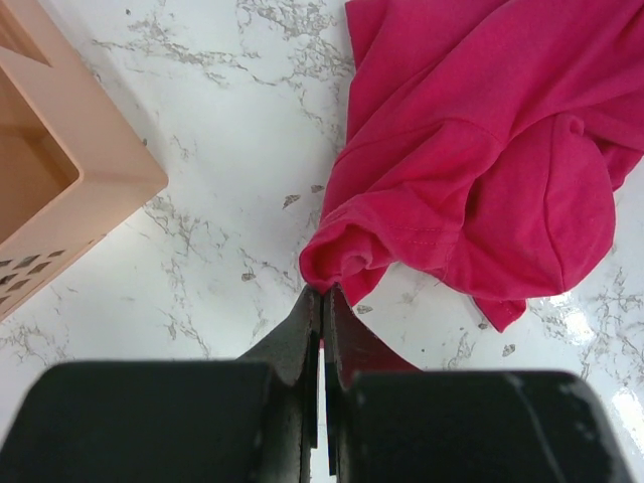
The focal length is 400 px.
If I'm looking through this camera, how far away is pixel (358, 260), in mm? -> 172 mm
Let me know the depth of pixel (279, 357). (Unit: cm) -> 7.9 cm
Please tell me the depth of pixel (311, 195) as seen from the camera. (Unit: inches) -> 10.7 in
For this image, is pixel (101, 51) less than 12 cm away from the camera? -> No
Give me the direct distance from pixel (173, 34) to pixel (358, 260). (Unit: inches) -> 8.4 in
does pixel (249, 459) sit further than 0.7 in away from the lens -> Yes
